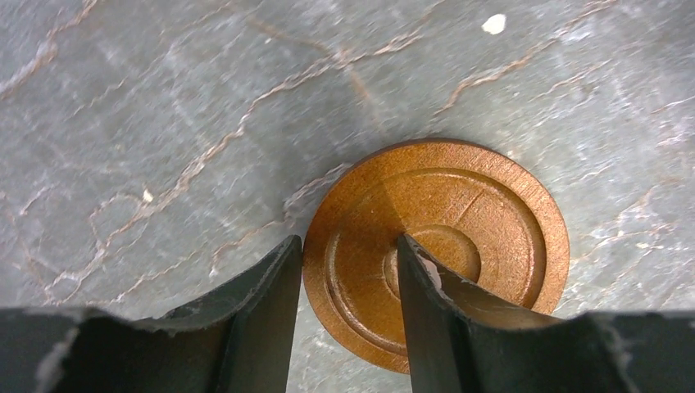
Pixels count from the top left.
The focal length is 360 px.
**Question:** Distance of the spot at pixel column 465, row 138 from the lens?
**Answer:** 0.140 meters from the camera.

**Question:** Can you tell how far the spot at pixel column 2, row 201 is from the camera?
**Answer:** Close to 0.162 meters.

**Question:** What's the z-distance of the spot at pixel column 411, row 231 from the camera?
**Answer:** About 0.148 meters.

**Question:** What's the camera's distance to the spot at pixel column 274, row 99?
**Answer:** The spot at pixel column 274, row 99 sits about 0.140 meters away.

